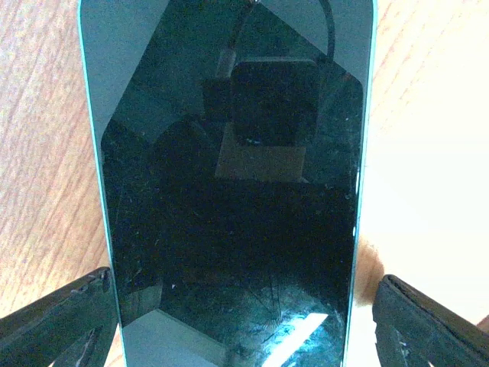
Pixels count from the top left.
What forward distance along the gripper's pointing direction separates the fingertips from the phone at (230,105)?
0.7 centimeters.
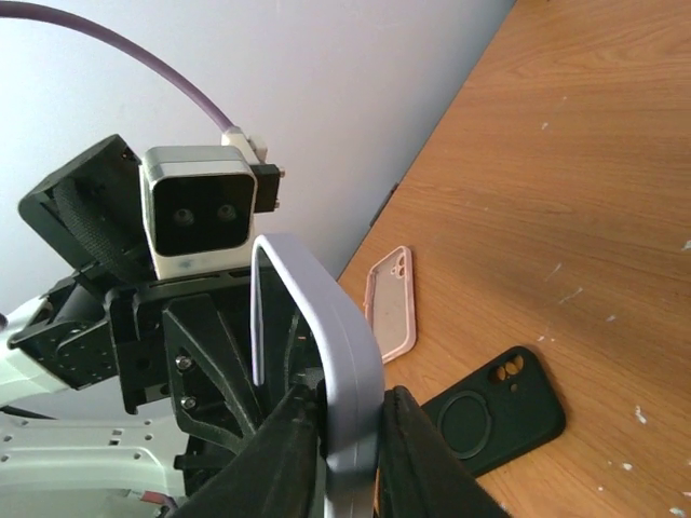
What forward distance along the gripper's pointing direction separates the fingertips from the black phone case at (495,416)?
16.2 centimeters.
